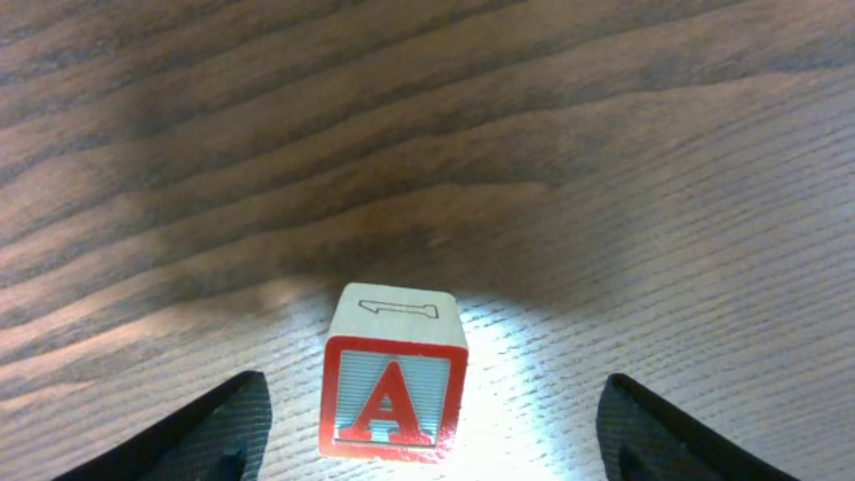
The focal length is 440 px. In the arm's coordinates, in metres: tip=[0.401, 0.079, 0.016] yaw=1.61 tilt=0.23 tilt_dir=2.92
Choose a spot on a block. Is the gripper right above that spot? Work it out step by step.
Block: at (396, 354)
Spot straight below the gripper: (426, 395)
Error right in the picture ≈ -0.007 m
Error up in the picture ≈ 0.012 m
Picture right, in the arm's axes = (cos(yaw), sin(yaw)) = (cos(1.61), sin(1.61)) = (-0.039, 0.999)
Picture up, in the arm's axes = (-sin(yaw), cos(yaw)) = (-0.999, -0.039)
Move = error right × picture right + error up × picture up = -0.007 × (-0.039, 0.999) + 0.012 × (-0.999, -0.039) = (-0.012, -0.007) m
Target = tip + move = (0.401, 0.079) + (-0.012, -0.007) = (0.389, 0.072) m
Distance to move = √((-0.012)² + (-0.007)²) = 0.014 m
Lined up (within 0.02 m)? 0.014 < 0.02, so yes
